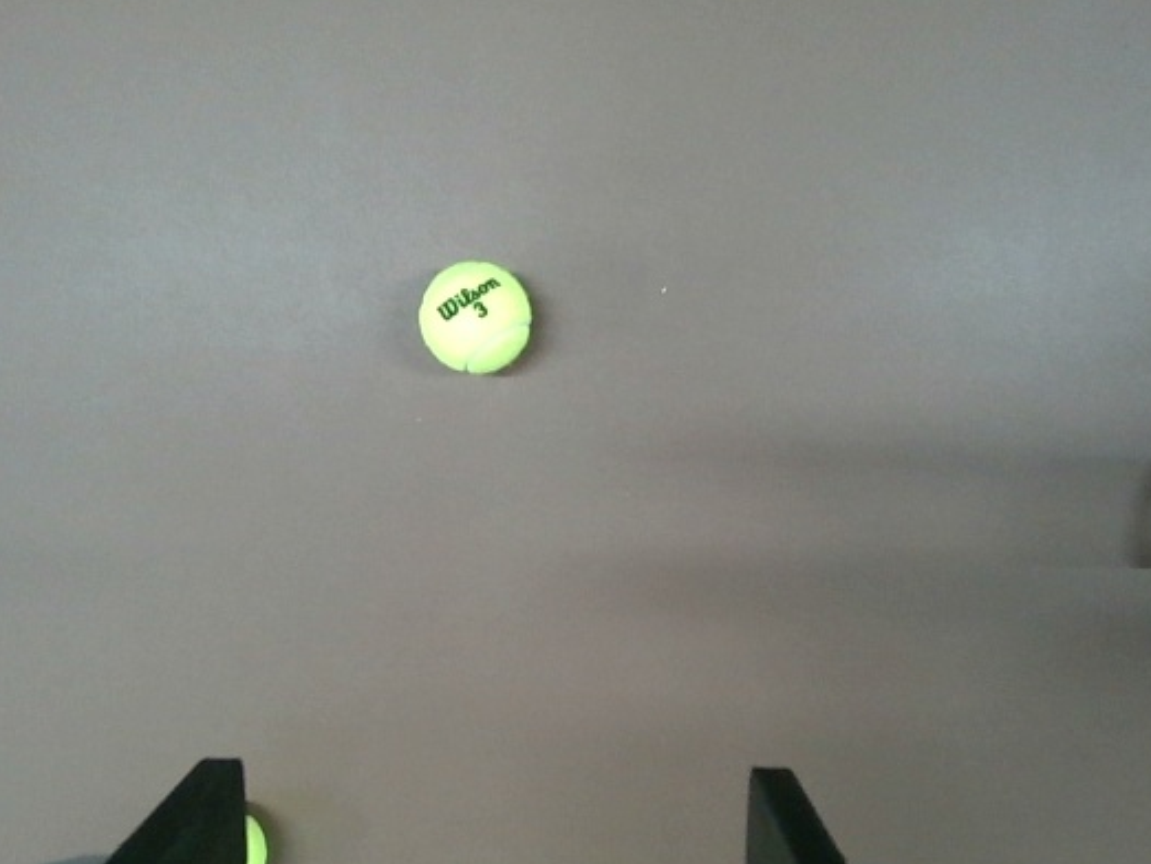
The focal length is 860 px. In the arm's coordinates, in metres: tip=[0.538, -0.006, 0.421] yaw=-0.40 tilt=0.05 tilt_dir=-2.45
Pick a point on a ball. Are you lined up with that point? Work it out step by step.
Ball: at (475, 318)
Spot straight below the gripper: (551, 500)
Offset right in the image ≈ -0.040 m
Offset up in the image ≈ 0.119 m
Image right, in the arm's axes = (cos(yaw), sin(yaw)) = (cos(-0.40), sin(-0.40)) = (0.921, -0.389)
Image up, in the arm's axes = (-sin(yaw), cos(yaw)) = (0.389, 0.921)
Move = offset right × image right + offset up × image up = -0.040 × (0.921, -0.389) + 0.119 × (0.389, 0.921) = (0.009, 0.125) m
Goal = tip + move = (0.538, -0.006) + (0.009, 0.125) = (0.547, 0.119) m
Length of the move = √(0.009² + 0.125²) = 0.125 m
Lined up (within 0.02 m)? 0.125 ≥ 0.02, so no
